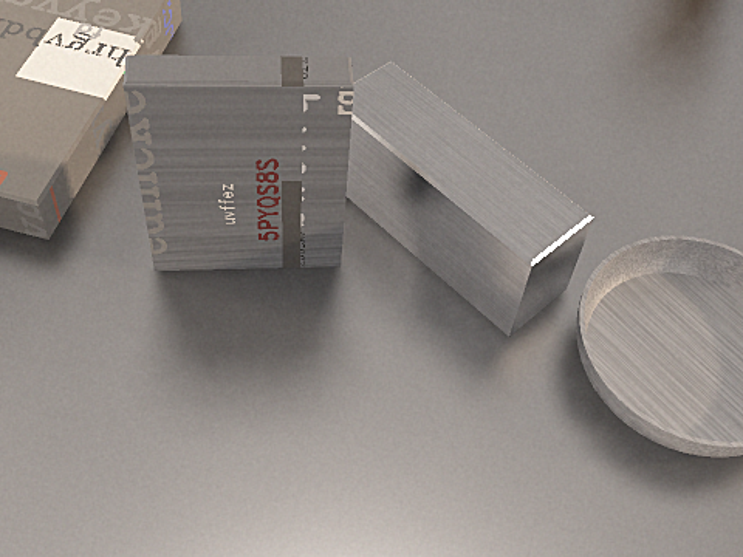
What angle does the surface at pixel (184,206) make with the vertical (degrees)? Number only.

0

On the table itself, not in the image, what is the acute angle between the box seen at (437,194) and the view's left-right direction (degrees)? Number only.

47

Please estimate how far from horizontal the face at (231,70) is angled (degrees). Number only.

0

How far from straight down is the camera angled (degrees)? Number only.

37

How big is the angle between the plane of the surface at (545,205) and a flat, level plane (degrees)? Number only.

0

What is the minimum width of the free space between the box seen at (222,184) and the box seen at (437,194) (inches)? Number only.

0.4

